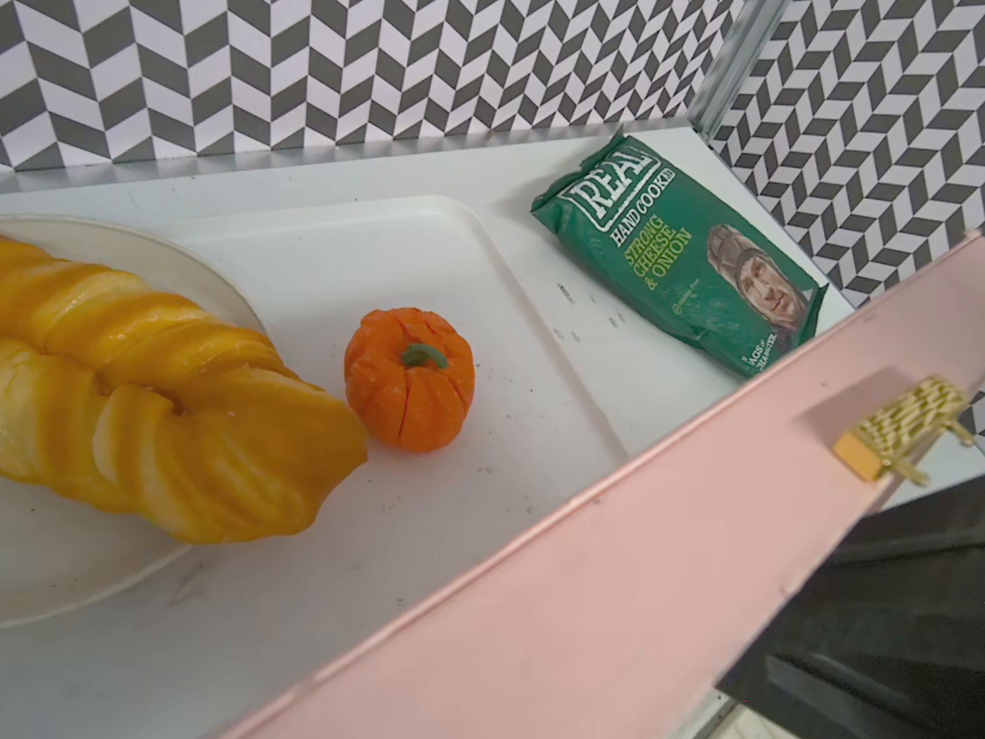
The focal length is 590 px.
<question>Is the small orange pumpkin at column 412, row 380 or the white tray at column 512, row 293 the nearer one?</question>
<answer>I'd say the small orange pumpkin.</answer>
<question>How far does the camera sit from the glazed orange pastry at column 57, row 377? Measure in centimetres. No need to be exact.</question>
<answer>It's 24 cm away.</answer>
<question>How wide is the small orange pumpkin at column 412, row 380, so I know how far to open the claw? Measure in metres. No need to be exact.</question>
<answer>Somewhere near 0.07 m.</answer>
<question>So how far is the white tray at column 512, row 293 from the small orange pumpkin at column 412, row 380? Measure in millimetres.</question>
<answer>The distance is about 152 mm.</answer>
